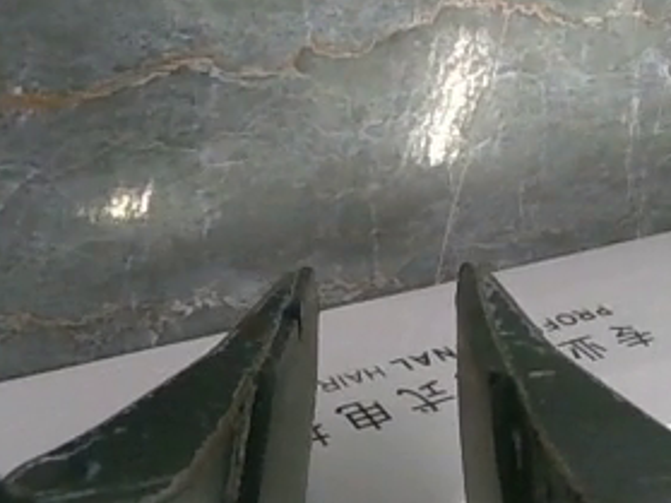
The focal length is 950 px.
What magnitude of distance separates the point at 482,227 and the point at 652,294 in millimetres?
41

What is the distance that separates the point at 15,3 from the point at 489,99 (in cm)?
9.4

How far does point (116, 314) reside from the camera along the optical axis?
0.176 meters

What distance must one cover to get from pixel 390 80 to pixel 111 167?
0.180 feet

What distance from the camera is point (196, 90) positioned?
0.163m

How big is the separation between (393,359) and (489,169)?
4.7cm

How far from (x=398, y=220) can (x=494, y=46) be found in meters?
0.040

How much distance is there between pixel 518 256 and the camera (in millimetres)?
216

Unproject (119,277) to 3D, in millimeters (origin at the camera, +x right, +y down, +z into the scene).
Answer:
(-39, 4, 173)

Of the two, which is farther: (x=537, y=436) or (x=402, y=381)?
(x=402, y=381)

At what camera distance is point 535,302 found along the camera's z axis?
0.203 m

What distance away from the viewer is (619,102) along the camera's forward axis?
0.209m

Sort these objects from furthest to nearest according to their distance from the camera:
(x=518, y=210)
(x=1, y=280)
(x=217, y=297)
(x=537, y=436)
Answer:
(x=518, y=210), (x=217, y=297), (x=1, y=280), (x=537, y=436)

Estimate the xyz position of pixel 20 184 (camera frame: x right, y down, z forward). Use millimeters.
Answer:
(-51, -11, 157)

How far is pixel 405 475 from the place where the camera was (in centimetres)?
15.6

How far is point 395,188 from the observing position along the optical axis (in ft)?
0.627

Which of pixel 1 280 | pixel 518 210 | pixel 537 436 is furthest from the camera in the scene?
pixel 518 210

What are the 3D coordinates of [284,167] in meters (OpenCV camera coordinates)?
(-0.009, -0.016, 0.177)

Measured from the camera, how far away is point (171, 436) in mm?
85

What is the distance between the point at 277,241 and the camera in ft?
0.605

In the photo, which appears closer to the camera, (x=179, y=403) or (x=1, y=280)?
(x=179, y=403)

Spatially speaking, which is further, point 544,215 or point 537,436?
point 544,215

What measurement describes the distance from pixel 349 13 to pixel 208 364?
3.43 inches
